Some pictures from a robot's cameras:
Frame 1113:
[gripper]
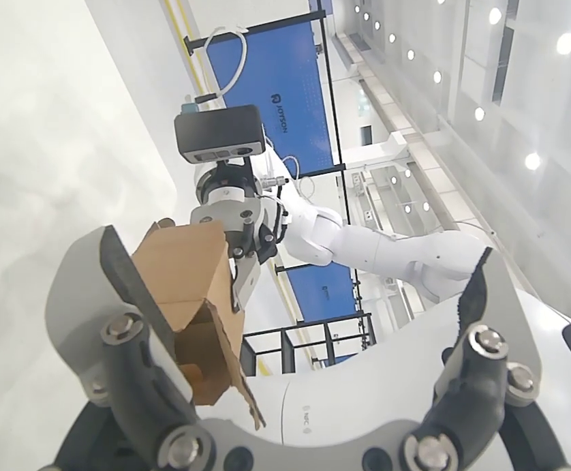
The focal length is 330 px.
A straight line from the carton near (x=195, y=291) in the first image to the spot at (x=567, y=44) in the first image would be 197.9 in long.
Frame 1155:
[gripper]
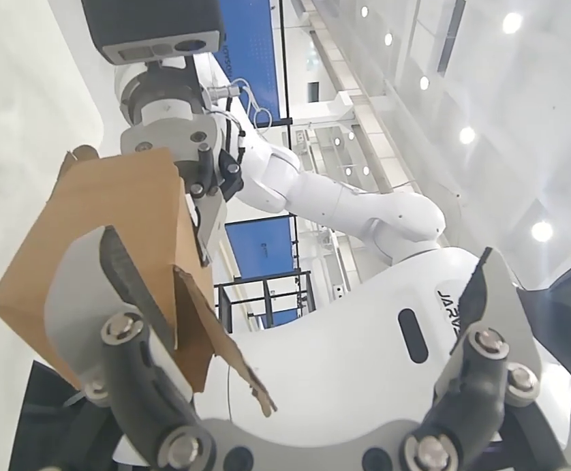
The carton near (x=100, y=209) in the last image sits 6.9 in from the camera.
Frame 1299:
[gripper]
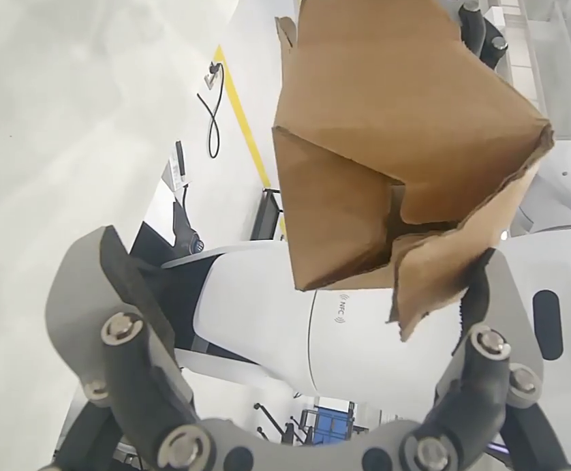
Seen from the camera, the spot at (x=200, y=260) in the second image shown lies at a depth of 8.0 in.
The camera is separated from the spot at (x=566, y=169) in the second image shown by 138.1 in.
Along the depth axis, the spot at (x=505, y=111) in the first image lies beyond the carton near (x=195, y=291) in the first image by 162.8 in.
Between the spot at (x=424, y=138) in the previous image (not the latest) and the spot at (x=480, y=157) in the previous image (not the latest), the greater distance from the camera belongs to the spot at (x=424, y=138) in the previous image (not the latest).
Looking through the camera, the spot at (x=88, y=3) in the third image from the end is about 60.9 in away.
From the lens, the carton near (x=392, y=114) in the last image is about 3.6 in away.
